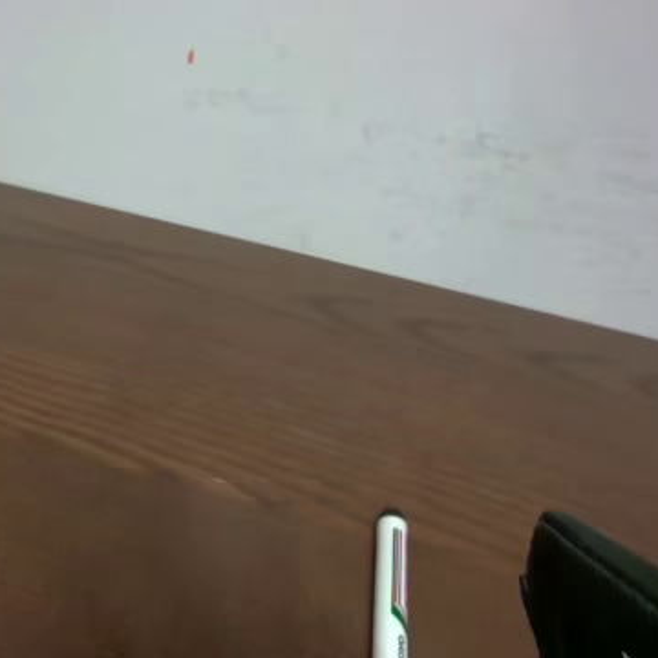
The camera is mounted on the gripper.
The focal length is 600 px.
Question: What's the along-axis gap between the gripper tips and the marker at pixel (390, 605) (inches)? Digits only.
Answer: 4

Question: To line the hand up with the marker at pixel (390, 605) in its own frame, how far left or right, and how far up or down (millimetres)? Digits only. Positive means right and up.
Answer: (+66, -156)

